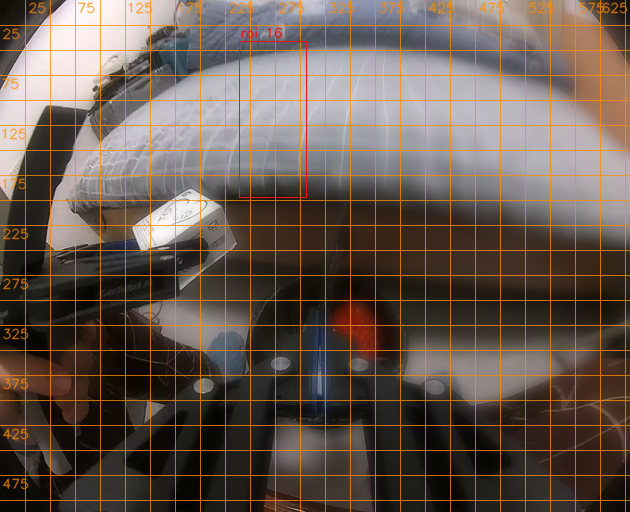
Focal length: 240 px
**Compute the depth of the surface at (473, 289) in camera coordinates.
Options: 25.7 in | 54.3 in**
25.7 in

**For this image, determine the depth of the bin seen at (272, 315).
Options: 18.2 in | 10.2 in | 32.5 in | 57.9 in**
18.2 in

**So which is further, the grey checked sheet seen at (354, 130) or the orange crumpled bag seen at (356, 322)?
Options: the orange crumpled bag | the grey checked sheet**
the orange crumpled bag

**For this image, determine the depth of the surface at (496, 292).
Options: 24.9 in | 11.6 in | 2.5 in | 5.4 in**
24.9 in

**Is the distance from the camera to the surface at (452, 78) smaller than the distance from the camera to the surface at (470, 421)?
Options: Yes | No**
No

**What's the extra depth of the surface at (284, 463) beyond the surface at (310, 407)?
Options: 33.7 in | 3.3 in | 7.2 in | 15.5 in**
15.5 in

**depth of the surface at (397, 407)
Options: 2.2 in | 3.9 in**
2.2 in

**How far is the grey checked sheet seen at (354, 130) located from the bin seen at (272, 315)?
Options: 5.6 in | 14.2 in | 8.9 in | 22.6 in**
14.2 in

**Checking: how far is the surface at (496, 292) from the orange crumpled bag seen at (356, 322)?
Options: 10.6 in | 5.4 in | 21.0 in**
21.0 in

